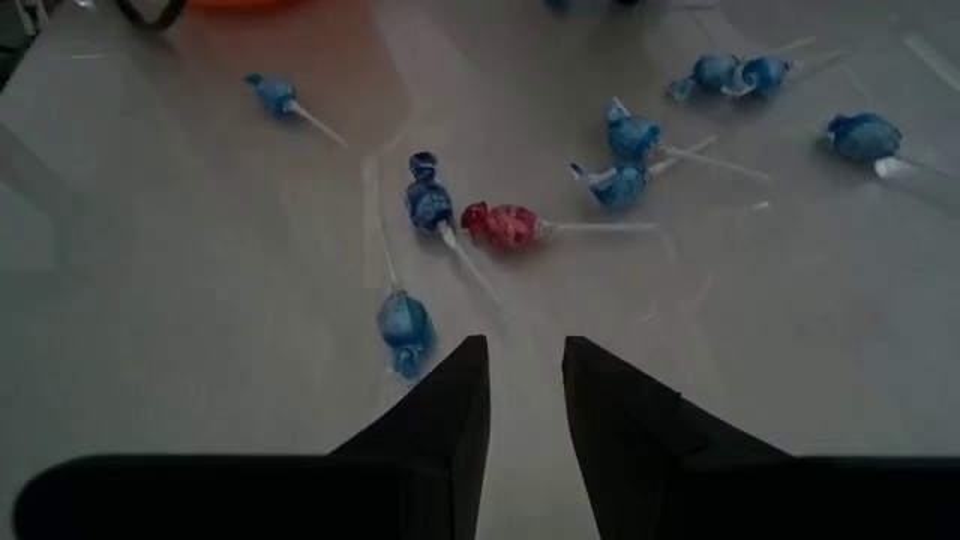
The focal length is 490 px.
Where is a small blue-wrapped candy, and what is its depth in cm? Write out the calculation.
Location: (405, 323)
Edges: (393, 293), (421, 367)
Span in pixels = √((421 − 393)² + (367 − 293)²) = 79 px
Real span ≈ 3.1 cm
Depth = focal length × real span ÷ span in pixels = 490 × 3.1 ÷ 79 = 19.2 cm
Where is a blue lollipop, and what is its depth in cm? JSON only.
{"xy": [275, 90], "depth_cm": 27.0}
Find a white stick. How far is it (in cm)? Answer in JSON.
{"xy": [297, 110], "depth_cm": 27.2}
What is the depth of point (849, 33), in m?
0.289
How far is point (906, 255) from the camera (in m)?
0.203
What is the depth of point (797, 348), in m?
0.184
